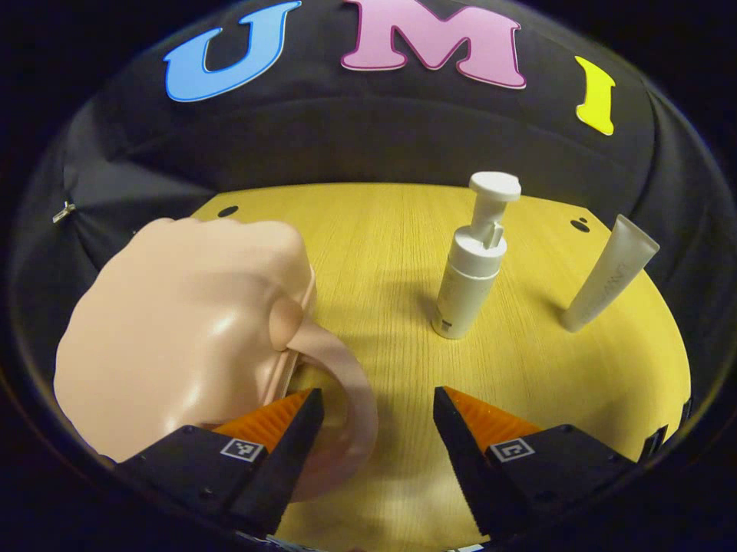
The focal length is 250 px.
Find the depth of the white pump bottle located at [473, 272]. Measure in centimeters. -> 18.2
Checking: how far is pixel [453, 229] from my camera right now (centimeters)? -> 42.2
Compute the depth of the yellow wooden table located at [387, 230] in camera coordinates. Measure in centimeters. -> 43.1
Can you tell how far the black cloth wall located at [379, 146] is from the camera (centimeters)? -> 46.4
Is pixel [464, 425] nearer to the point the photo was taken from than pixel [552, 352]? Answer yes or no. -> yes
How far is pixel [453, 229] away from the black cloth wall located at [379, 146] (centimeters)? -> 25.8
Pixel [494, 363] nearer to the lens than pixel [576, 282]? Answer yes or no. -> yes
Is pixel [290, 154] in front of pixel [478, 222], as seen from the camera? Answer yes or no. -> no
